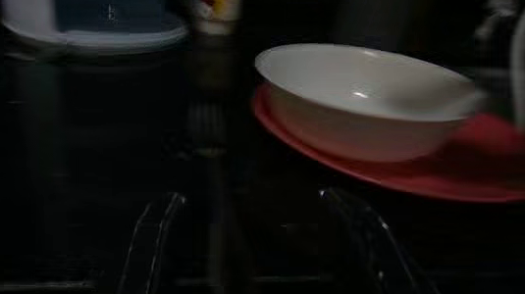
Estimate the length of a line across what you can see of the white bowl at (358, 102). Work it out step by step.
Real size: about 11.9 cm
Endpoints: (271, 85), (460, 123)
Apparent size = sqrt((460 - 271)^2 + (123 - 85)^2) = 193 px
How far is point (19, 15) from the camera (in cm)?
45.4
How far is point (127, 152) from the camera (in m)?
0.27
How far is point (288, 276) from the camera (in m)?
0.19
